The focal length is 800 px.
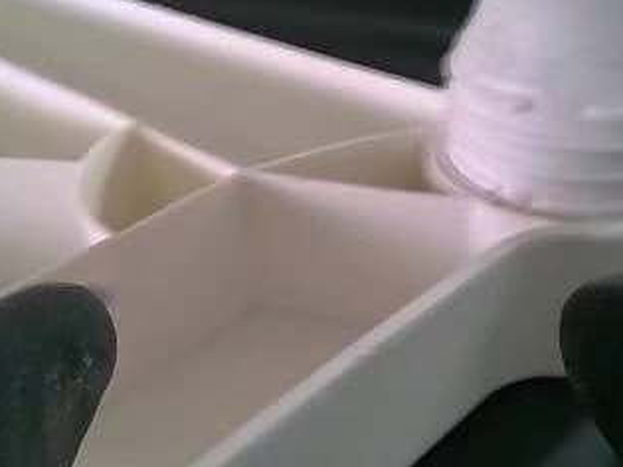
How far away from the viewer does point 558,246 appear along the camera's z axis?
149 mm

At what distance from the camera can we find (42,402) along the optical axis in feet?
0.246

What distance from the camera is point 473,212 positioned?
155mm

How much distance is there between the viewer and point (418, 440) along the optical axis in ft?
0.495

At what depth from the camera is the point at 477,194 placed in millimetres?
155

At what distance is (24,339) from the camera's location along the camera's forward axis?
7.8 cm
